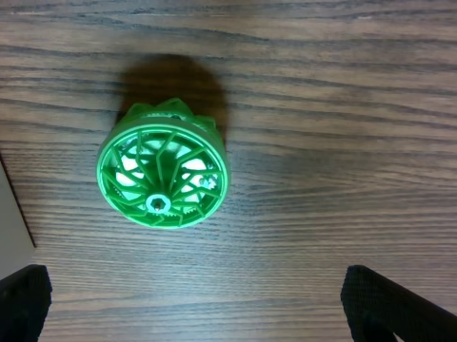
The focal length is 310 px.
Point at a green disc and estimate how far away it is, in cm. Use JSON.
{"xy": [163, 170], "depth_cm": 11.1}
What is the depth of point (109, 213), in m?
0.160
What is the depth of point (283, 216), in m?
0.157
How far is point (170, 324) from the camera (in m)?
0.218
